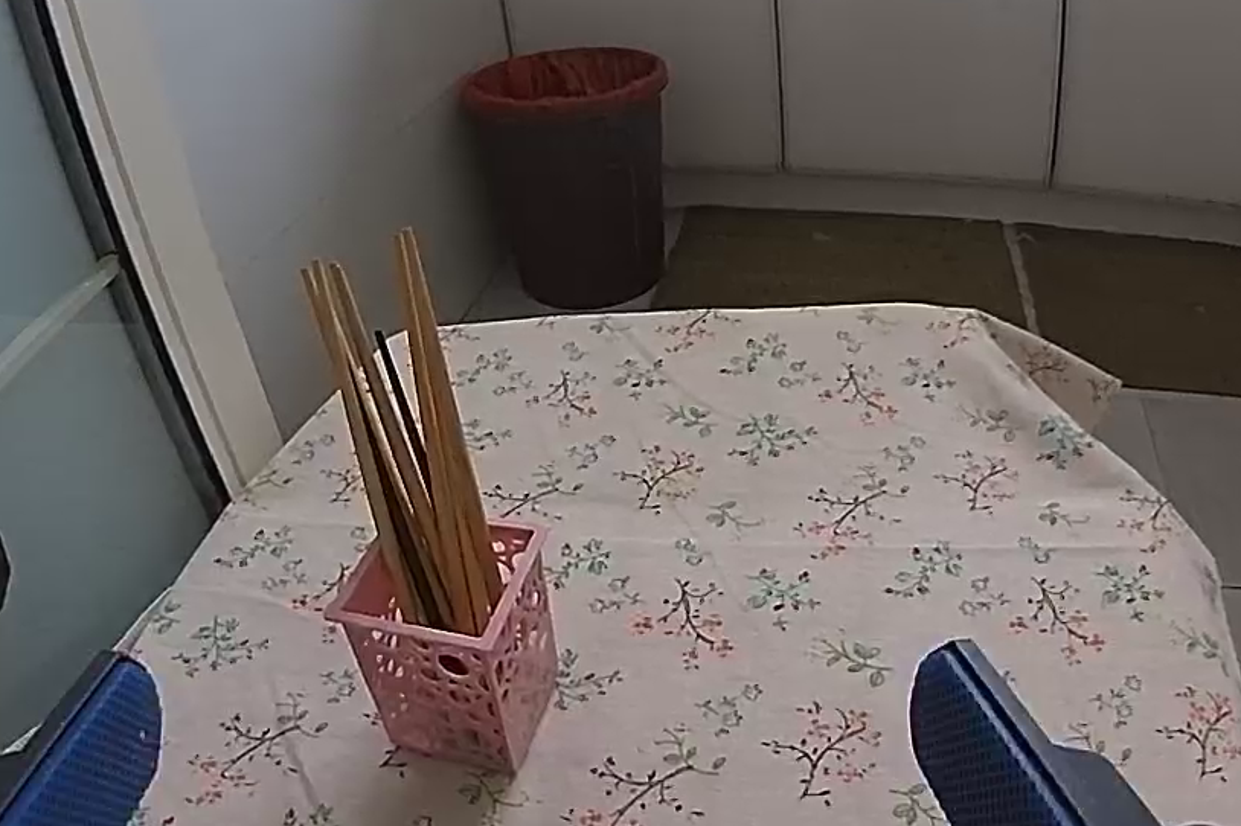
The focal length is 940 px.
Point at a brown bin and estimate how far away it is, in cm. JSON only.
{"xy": [574, 119], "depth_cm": 107.3}
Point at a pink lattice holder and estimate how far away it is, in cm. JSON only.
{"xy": [456, 697], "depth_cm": 40.1}
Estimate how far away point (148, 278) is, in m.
0.549
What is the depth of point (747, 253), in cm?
130.0
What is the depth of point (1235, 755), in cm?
34.1
